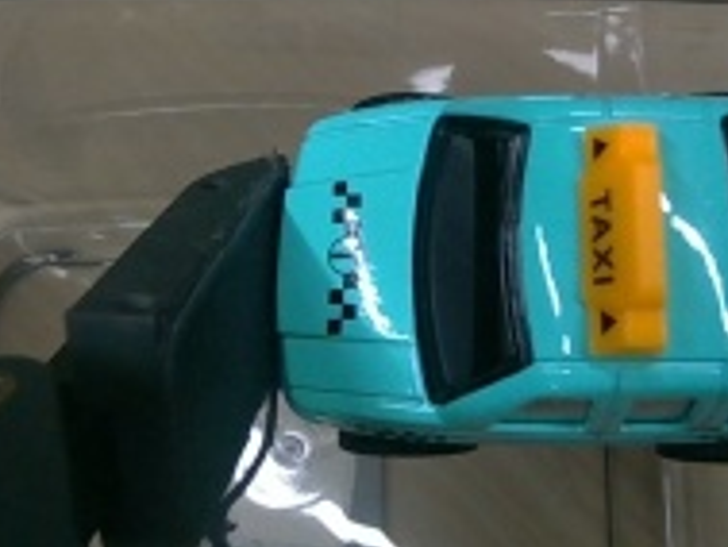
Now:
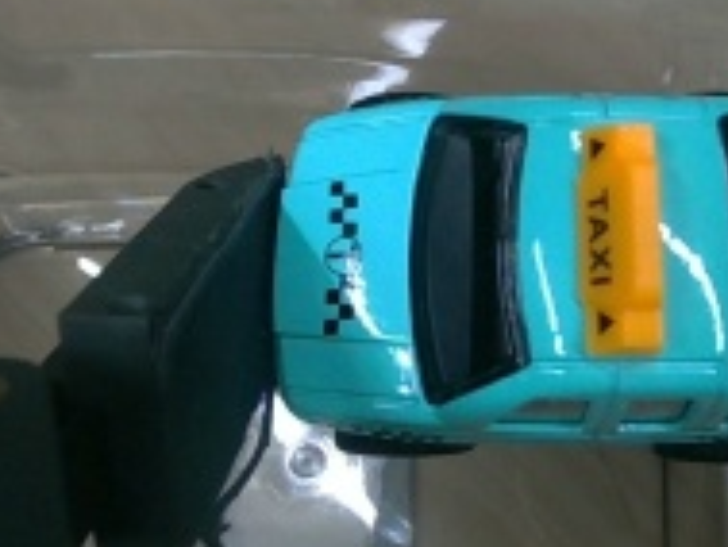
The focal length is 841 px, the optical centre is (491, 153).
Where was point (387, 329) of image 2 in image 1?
moved
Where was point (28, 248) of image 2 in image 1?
[50, 267]
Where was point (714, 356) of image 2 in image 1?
moved
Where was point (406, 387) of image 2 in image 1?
moved
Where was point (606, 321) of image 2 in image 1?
moved
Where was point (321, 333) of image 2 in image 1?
moved
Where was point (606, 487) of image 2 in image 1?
[555, 468]
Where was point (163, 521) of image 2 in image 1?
on the gripper
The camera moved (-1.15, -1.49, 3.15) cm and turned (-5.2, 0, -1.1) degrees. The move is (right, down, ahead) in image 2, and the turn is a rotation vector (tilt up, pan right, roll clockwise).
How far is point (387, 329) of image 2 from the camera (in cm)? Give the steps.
Match in image 1: it moved, so can't triangulate
Estimated depth: about 7.6 cm
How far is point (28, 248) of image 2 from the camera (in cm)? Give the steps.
Match in image 1: (50, 267)
Lens distortion: small
Corrected for the turn = (50, 267) rotated by (5.2, 0, 1.1) degrees = (52, 182)
Disparity in y = 182 - 248 = -66 px
Pixels from centre = 182 - 153 = 29 px
Depth = (focal length * move down - pixels from centre * move ahead) / disparity = (841 * (-1.49) - 29 * 3.15) / (-66) = (-1253.09 - 91.35) / (-66) = -1344.44 / (-66) = 20.4 cm
